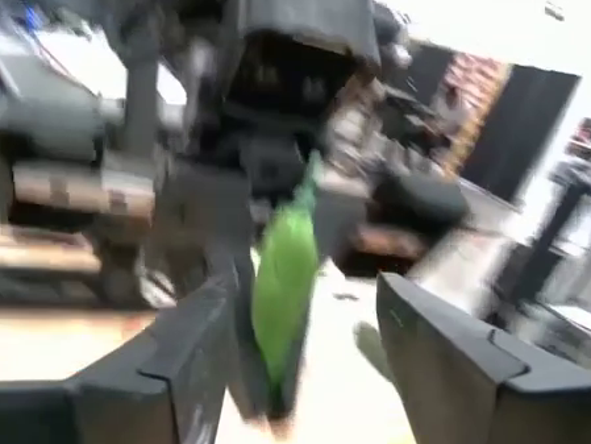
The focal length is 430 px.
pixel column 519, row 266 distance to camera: 2.537m
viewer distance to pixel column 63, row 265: 0.532m
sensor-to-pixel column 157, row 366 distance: 0.061m
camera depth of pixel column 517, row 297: 2.572m
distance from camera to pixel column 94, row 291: 0.504m
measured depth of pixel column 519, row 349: 0.069m
